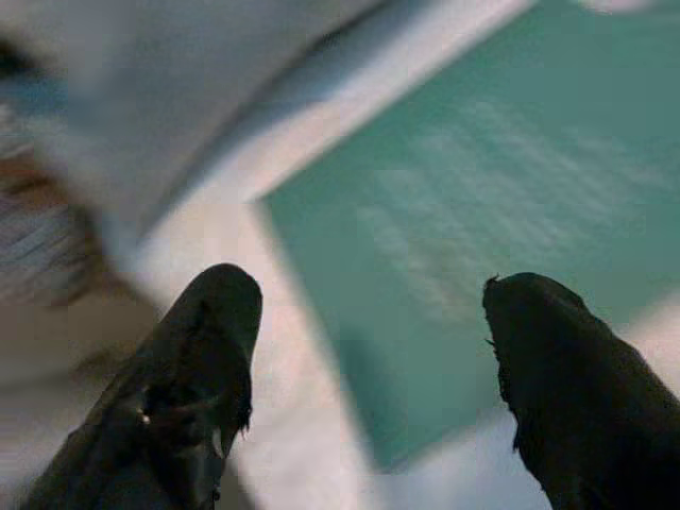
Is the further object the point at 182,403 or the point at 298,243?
the point at 298,243

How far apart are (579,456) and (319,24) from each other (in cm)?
23.3

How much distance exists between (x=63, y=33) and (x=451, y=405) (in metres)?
0.218

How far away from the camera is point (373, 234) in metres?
0.195

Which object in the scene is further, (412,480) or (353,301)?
(353,301)

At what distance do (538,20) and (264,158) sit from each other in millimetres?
153

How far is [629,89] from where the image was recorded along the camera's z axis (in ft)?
0.558

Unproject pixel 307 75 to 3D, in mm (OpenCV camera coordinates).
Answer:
(-19, -102, 252)

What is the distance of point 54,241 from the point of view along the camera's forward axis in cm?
34.8

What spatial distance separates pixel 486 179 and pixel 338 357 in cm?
9.8

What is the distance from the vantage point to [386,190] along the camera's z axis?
200 millimetres

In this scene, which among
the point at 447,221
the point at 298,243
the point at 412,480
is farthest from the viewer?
the point at 298,243

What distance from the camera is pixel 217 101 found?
237 mm

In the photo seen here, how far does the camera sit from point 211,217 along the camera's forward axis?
9.82 inches

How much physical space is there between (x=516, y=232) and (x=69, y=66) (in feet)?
0.672

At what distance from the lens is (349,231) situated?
0.202 metres

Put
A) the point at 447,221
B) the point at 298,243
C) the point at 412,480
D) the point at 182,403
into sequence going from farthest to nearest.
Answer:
the point at 298,243
the point at 447,221
the point at 412,480
the point at 182,403

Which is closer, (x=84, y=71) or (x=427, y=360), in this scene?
(x=427, y=360)

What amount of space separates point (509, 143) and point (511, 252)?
0.049 meters

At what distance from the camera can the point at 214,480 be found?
6.6 cm

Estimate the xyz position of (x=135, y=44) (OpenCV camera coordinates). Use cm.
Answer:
(-9.2, -9.3, 19.2)

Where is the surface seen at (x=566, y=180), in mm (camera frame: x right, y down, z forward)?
(88, -28, 167)

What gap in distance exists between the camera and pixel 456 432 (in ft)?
0.497
